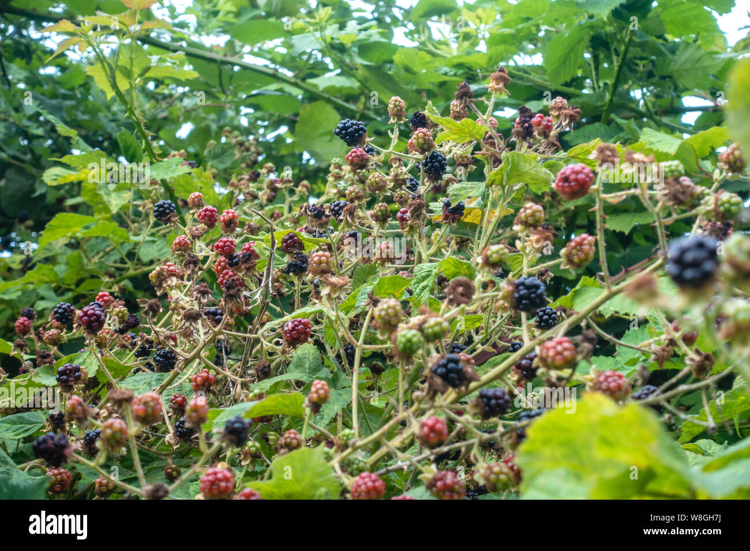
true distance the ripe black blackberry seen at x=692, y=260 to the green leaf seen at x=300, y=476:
21.3 centimetres
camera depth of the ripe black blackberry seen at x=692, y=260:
31.0 centimetres
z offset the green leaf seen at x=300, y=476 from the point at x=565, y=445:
8.3 centimetres
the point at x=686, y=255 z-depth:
31.2 centimetres
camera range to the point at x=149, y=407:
40.4 centimetres
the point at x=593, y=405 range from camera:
31.6 centimetres
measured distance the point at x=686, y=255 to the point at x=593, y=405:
6.8 centimetres
